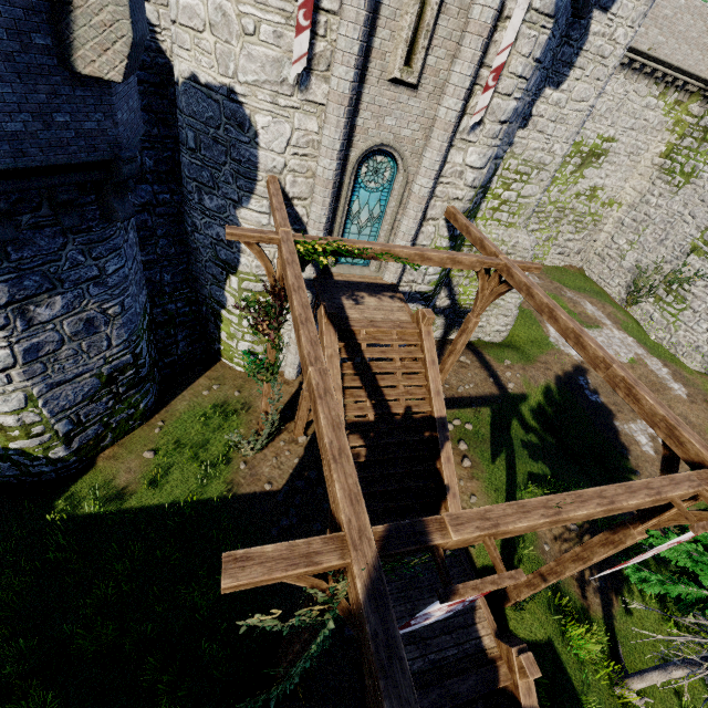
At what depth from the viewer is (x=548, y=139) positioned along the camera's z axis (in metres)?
14.4

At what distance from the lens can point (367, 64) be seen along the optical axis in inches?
334

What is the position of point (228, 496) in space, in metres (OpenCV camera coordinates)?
(-3.87, 4.39, 10.92)

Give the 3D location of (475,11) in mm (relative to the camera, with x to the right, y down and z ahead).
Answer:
(2743, -7753, 8016)

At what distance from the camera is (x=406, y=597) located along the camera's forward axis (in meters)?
7.84

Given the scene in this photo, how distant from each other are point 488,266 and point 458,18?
5.76 meters

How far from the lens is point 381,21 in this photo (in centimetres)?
801

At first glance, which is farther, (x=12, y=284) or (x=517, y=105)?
(x=517, y=105)

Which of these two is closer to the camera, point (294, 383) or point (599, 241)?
point (294, 383)

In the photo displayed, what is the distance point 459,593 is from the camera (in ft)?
10.7

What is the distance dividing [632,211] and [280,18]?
1192 inches

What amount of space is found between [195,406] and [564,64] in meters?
18.1

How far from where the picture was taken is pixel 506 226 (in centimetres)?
1686

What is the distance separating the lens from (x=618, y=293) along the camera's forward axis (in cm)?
2800

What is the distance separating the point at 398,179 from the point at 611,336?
20.0m

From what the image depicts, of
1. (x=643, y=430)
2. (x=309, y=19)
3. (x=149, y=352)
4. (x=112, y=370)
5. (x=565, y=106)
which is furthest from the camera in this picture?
(x=643, y=430)

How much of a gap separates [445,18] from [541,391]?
1529cm

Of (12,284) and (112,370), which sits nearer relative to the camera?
(12,284)

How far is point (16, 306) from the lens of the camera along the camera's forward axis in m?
6.95

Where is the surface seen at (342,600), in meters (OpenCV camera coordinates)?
(-0.12, 2.44, 3.51)

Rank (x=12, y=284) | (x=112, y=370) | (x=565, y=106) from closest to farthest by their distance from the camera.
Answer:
(x=12, y=284)
(x=112, y=370)
(x=565, y=106)

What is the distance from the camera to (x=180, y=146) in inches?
416

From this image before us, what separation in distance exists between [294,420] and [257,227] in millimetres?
6960
